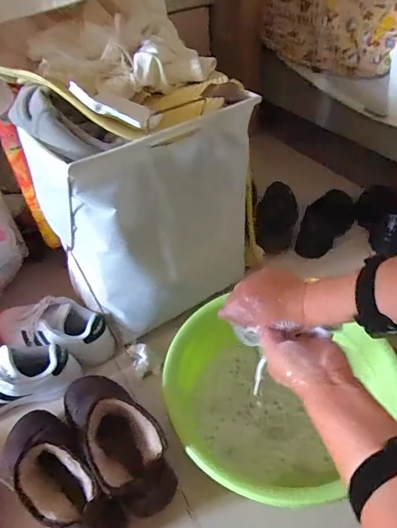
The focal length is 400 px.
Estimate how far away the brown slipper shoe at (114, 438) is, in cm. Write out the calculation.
Edges: (89, 375), (157, 513)
Real span parallel to the image plane ~ 24.4 cm
Span in pixels = sqrt((157 - 89)**2 + (513 - 375)**2) = 154 px
Depth = focal length * real span / span in pixels = 400 * 24.4 / 154 = 63.4 cm
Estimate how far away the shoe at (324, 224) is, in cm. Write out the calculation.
Edges: (349, 196), (296, 253)
Real span parallel to the image plane ~ 21.0 cm
Span in pixels = sqrt((349 - 296)**2 + (253 - 196)**2) = 78 px
Depth = focal length * real span / span in pixels = 400 * 21.0 / 78 = 107.7 cm
